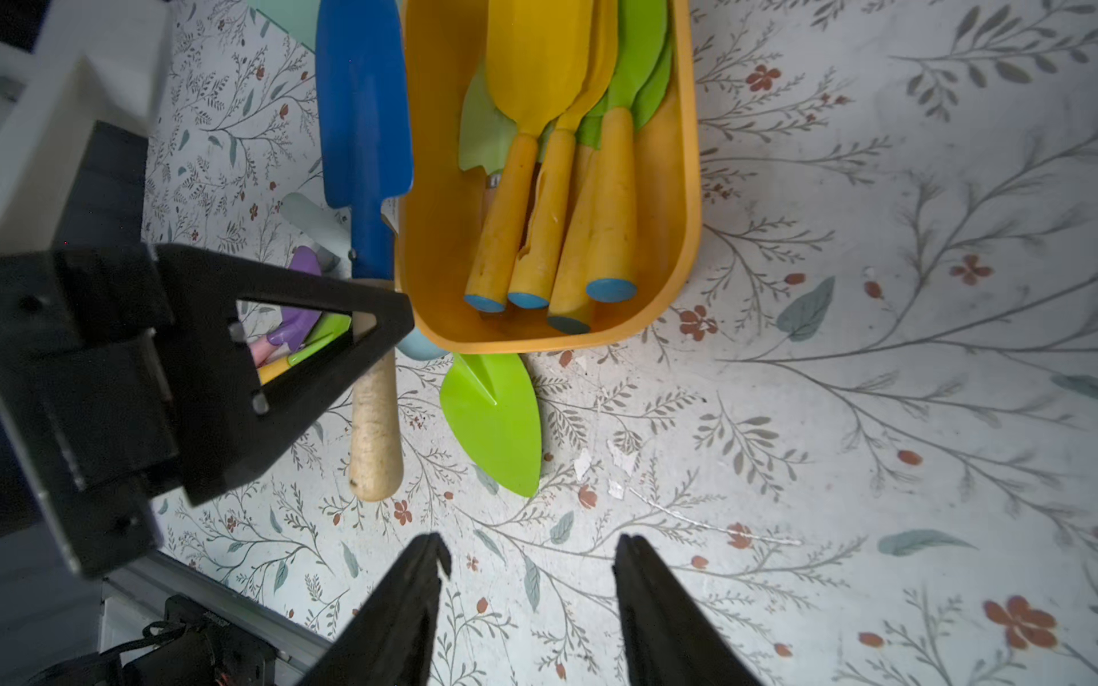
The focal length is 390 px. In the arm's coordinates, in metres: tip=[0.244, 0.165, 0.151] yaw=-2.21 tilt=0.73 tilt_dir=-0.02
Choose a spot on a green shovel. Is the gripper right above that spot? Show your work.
Green shovel: pixel (496, 425)
Spot straight below the gripper: (648, 456)
Error right in the image ≈ -0.101 m
Error up in the image ≈ 0.011 m
Image right, in the arm's axes = (cos(yaw), sin(yaw)) = (cos(-2.21), sin(-2.21)) = (-0.597, -0.803)
Image up, in the arm's axes = (-sin(yaw), cos(yaw)) = (0.803, -0.597)
Move = error right × image right + error up × image up = -0.101 × (-0.597, -0.803) + 0.011 × (0.803, -0.597) = (0.069, 0.075) m
Target = tip + move = (0.244, 0.165) + (0.069, 0.075) = (0.313, 0.240) m
Distance to move = √(0.069² + 0.075²) = 0.102 m
Lined up (within 0.02 m)? 0.102 ≥ 0.02, so no
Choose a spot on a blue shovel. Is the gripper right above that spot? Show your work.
Blue shovel: pixel (363, 119)
Spot straight below the gripper: (648, 456)
Error right in the image ≈ -0.090 m
Error up in the image ≈ 0.143 m
Image right, in the arm's axes = (cos(yaw), sin(yaw)) = (cos(-2.21), sin(-2.21)) = (-0.597, -0.803)
Image up, in the arm's axes = (-sin(yaw), cos(yaw)) = (0.803, -0.597)
Move = error right × image right + error up × image up = -0.090 × (-0.597, -0.803) + 0.143 × (0.803, -0.597) = (0.169, -0.013) m
Target = tip + move = (0.244, 0.165) + (0.169, -0.013) = (0.413, 0.152) m
Distance to move = √(0.169² + (-0.013)²) = 0.169 m
Lined up (within 0.02 m)? 0.169 ≥ 0.02, so no
